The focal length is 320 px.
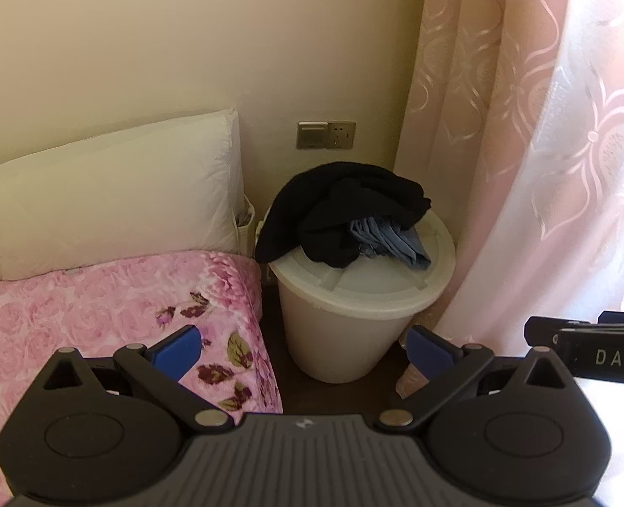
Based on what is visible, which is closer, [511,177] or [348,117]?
[511,177]

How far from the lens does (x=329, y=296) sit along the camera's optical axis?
1.998 feet

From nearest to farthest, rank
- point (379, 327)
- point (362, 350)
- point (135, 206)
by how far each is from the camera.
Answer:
point (135, 206)
point (379, 327)
point (362, 350)

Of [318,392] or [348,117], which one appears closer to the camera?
[348,117]

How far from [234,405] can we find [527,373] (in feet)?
1.56

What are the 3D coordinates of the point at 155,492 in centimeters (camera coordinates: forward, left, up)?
(3.6, 2.6, -4.0)

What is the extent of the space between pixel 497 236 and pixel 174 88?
0.77 m

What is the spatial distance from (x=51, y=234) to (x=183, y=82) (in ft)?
1.55

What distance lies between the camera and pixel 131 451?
45 millimetres

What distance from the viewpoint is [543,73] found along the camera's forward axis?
0.37 m

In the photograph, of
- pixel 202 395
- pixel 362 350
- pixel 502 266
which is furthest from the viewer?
pixel 362 350

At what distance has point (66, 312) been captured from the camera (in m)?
0.52

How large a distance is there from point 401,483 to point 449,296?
73.1 centimetres

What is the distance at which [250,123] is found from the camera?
0.75 meters

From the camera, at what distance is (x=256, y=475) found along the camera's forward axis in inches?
1.76

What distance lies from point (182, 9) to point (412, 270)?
0.79 metres

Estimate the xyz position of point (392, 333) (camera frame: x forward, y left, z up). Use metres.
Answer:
(0.784, -0.209, -0.207)

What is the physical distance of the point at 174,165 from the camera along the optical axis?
59.4cm

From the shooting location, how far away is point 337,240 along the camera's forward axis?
0.61 m

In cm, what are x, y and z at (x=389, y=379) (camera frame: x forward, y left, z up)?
(99.2, -26.3, -42.8)

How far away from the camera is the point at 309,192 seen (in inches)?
22.81

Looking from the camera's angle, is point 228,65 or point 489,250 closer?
point 489,250

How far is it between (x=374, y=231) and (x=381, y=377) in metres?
0.61
